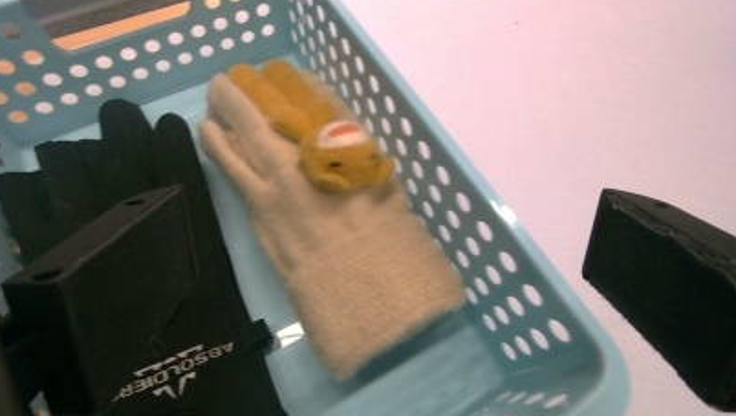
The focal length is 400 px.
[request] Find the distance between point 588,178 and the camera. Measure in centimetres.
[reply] 25.9
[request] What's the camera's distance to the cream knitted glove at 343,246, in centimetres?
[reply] 18.3
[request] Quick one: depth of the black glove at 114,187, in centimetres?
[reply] 19.5
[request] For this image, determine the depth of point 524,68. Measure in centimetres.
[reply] 30.3
